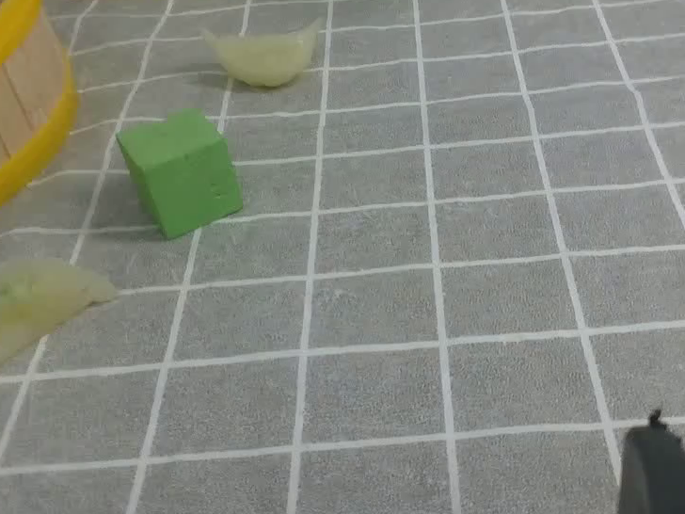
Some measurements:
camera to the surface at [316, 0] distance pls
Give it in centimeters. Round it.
That's 52cm.

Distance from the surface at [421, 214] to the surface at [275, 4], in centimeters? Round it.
Roughly 23cm.

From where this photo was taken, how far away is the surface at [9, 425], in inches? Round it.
About 12in.

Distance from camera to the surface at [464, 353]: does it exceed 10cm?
Yes

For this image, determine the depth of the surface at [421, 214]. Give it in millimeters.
355mm from the camera.

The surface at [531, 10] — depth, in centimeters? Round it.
48cm.

